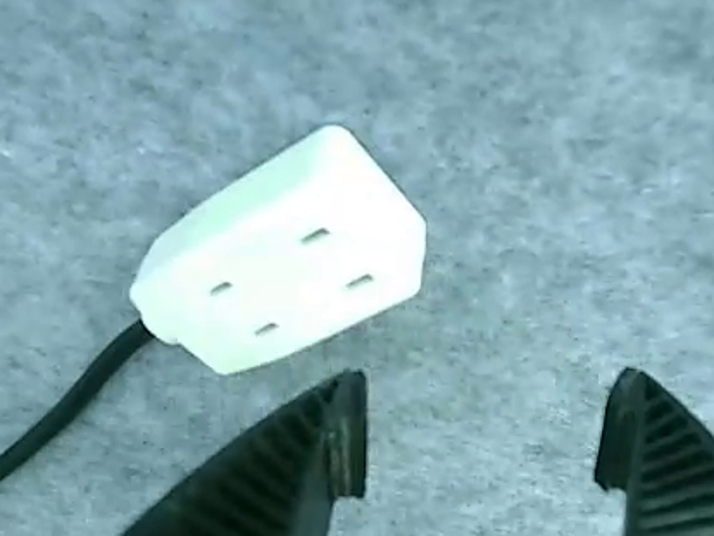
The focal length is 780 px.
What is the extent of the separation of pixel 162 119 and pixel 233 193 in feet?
0.06

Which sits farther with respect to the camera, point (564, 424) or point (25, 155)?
point (564, 424)

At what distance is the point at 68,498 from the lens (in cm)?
20.5

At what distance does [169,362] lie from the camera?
0.576ft

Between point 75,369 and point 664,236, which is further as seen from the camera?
point 75,369

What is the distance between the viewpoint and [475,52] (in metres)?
0.13

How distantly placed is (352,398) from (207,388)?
0.07m

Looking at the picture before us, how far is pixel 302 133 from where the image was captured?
141mm

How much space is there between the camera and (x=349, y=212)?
128 mm

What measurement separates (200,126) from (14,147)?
0.113ft

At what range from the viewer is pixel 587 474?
189 mm

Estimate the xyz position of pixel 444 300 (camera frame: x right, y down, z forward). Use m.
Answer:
(0.018, 0.007, 0.160)

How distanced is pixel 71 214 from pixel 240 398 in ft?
0.18

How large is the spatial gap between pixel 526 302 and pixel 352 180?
2.04 inches

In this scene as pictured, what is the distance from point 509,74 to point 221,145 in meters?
0.05

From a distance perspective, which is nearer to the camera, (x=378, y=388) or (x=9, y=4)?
(x=9, y=4)

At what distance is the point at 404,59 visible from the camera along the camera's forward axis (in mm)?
132

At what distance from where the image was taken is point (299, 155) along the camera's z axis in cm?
13.7

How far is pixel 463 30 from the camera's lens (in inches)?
5.04

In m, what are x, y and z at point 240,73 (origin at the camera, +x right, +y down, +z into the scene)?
(-0.020, -0.034, 0.136)

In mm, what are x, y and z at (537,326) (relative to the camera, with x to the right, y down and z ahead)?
(38, 13, 163)
